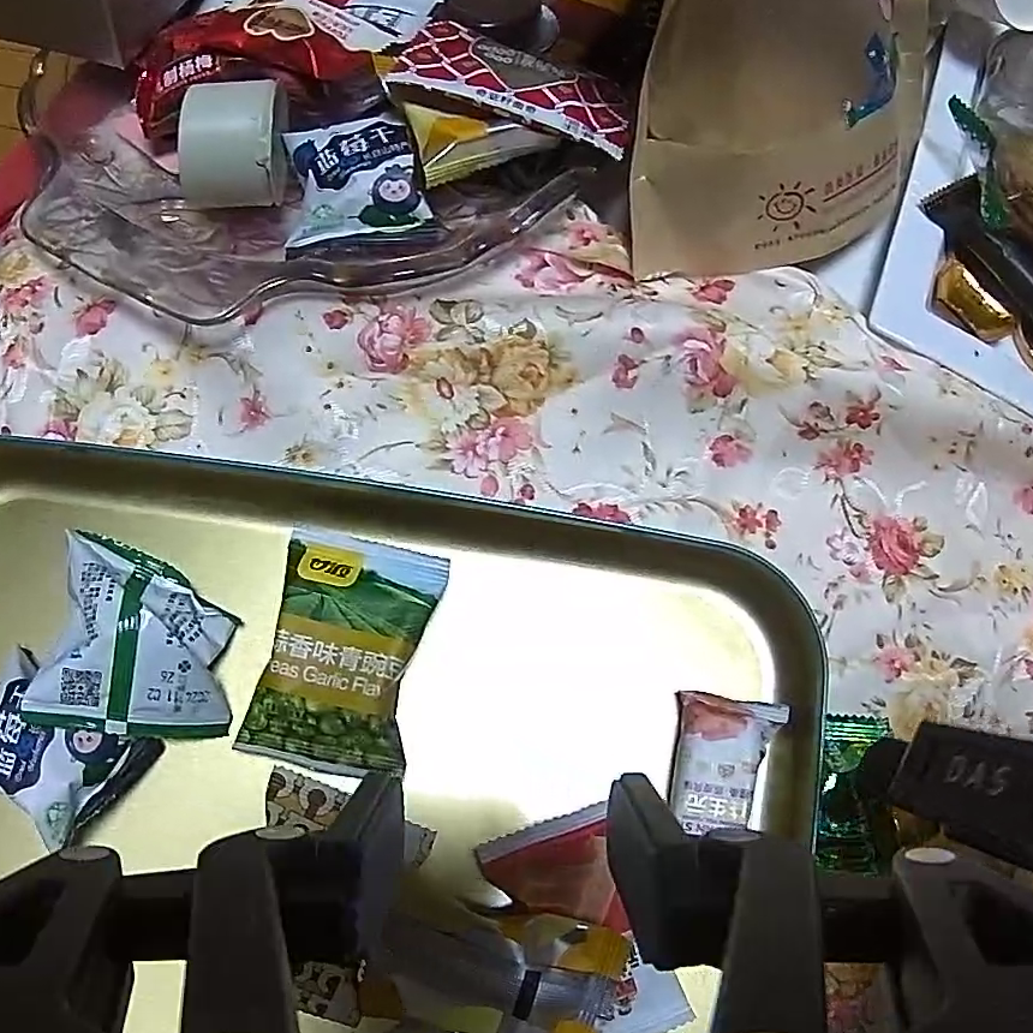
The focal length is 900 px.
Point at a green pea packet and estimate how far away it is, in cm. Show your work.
Location: (338, 664)
Endpoints: (315, 771), (376, 542)
Span in the image = sqrt((376 - 315)^2 + (771 - 542)^2) = 237 px
Real span: about 7.5 cm
Distance from the camera = focal length * real span / span in the image = 900 * 7.5 / 237 = 28.5 cm
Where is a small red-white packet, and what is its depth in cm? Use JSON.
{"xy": [722, 764], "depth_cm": 27.1}
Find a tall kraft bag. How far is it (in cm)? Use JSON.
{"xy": [787, 41], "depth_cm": 24.4}
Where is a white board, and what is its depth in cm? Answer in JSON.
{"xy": [907, 282], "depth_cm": 31.5}
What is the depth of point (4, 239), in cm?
30.1
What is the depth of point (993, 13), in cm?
30.7
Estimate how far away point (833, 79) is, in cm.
26.0
